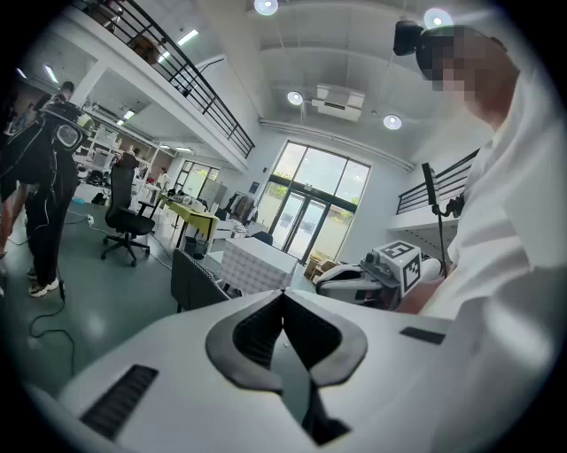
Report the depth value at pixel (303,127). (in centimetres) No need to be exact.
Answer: 420 cm
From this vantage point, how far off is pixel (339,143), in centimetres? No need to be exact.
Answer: 431 cm
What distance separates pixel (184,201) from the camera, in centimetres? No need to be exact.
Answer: 173 cm
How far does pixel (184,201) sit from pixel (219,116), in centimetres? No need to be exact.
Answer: 321 cm
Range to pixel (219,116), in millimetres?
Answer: 3071 mm
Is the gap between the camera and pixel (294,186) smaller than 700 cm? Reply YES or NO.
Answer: YES
